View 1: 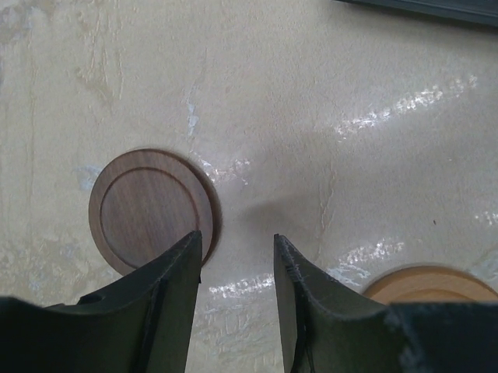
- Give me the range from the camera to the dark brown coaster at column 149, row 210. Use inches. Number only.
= 7.8
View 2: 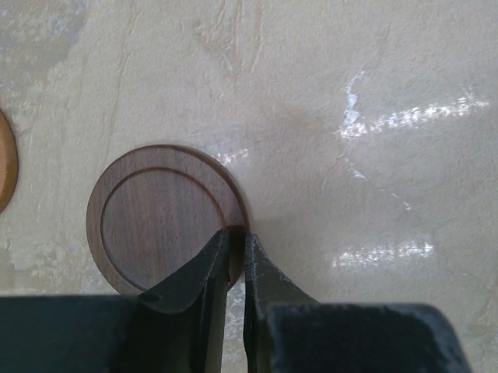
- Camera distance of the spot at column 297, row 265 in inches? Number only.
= 6.1
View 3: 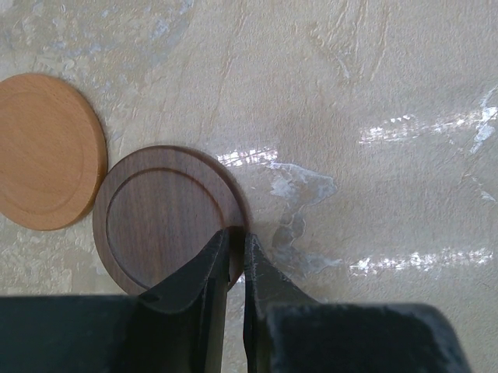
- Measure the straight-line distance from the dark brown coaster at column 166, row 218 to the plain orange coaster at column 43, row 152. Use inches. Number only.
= 3.3
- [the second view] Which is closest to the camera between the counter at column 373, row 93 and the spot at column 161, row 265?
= counter at column 373, row 93
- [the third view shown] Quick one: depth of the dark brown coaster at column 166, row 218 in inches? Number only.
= 6.2
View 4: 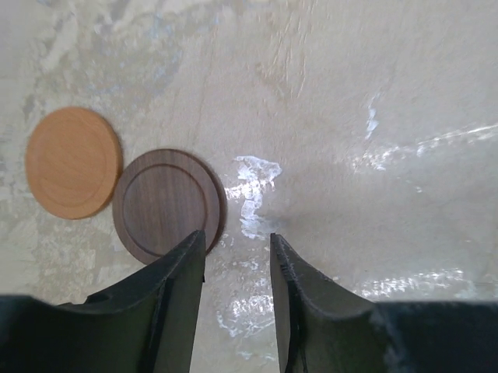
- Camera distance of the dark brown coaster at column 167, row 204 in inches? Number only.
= 8.7
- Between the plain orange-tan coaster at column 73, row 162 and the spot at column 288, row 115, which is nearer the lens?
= spot at column 288, row 115
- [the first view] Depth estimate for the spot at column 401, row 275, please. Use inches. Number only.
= 6.7
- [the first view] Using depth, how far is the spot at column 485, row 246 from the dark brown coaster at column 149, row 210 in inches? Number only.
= 7.8
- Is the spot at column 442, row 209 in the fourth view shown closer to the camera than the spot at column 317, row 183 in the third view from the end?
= no
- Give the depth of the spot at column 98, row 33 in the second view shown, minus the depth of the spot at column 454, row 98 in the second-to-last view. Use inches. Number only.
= 1.1
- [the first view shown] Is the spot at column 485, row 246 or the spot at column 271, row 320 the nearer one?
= spot at column 485, row 246
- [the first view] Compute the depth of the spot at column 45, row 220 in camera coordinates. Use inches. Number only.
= 8.5
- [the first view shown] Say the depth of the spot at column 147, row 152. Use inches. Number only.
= 7.5
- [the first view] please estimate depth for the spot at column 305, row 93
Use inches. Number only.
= 6.8
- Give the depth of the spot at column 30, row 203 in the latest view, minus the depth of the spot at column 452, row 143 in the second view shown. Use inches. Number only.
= 4.9
